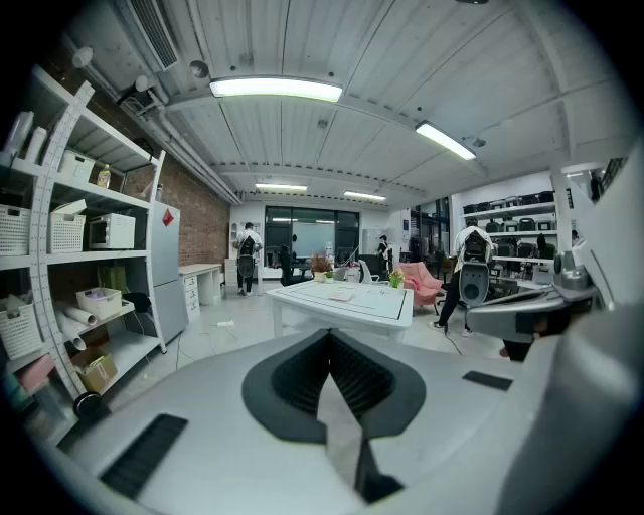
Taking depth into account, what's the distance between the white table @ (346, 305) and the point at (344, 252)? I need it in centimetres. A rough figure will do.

413 centimetres

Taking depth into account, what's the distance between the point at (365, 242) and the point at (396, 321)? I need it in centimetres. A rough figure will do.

449 centimetres

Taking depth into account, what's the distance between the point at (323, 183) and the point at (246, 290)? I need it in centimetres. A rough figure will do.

330 centimetres

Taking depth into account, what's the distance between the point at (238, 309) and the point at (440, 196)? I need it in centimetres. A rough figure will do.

532 centimetres

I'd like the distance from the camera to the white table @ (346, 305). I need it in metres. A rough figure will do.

0.70 metres

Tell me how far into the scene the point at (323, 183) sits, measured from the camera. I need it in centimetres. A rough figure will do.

380 centimetres

